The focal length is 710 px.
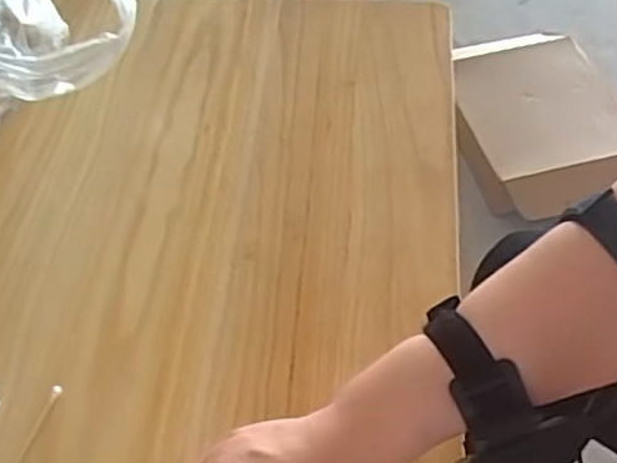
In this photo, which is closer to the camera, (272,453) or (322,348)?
(272,453)

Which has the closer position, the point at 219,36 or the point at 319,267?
the point at 319,267

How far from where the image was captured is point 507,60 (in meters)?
1.315

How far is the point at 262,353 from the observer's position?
505 millimetres

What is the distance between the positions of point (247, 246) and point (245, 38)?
25.9 cm

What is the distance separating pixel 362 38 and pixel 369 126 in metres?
0.126

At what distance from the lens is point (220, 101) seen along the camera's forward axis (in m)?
0.665

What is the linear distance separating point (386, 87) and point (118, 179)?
26.1 cm

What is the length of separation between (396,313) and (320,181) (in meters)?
0.140

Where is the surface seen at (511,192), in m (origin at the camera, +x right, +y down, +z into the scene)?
(0.322, -0.061, 1.155)

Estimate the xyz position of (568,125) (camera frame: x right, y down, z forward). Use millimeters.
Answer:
(425, -173, 1197)

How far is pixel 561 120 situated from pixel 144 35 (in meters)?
0.754

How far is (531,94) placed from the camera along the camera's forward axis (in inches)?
49.28

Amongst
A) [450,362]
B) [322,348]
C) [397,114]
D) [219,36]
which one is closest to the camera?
[450,362]

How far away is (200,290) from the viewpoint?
1.766 feet

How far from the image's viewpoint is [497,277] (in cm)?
39.9

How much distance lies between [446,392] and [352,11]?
1.565 ft

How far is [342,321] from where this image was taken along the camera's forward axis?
1.696 ft

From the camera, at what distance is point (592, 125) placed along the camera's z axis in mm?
1194

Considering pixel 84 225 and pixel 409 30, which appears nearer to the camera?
pixel 84 225

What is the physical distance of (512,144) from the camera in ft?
3.852

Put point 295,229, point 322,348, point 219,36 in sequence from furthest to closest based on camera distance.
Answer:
point 219,36 → point 295,229 → point 322,348

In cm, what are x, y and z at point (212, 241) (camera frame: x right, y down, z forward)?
(-7.6, 0.8, 56.3)
